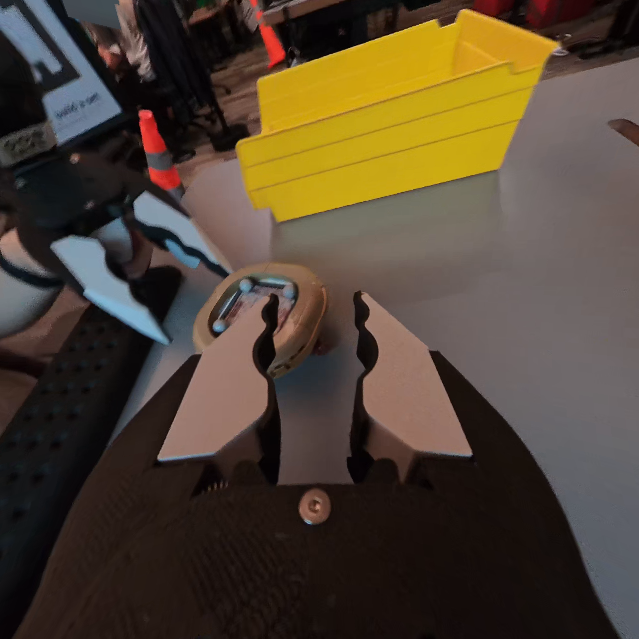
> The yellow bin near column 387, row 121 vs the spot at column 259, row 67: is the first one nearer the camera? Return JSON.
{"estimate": true}
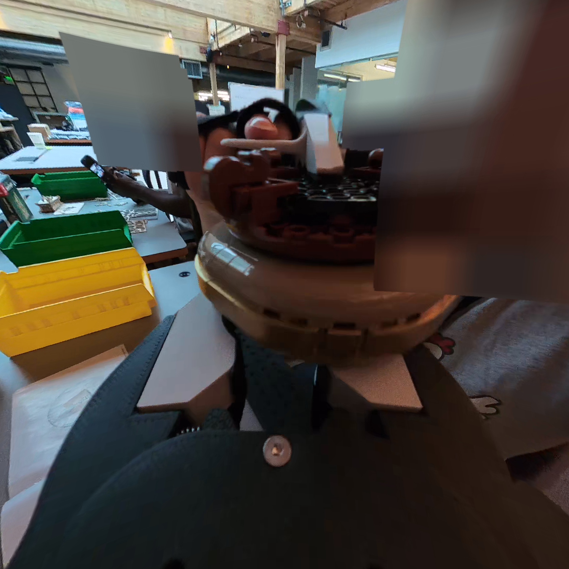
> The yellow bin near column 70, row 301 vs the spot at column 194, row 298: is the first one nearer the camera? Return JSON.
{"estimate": false}
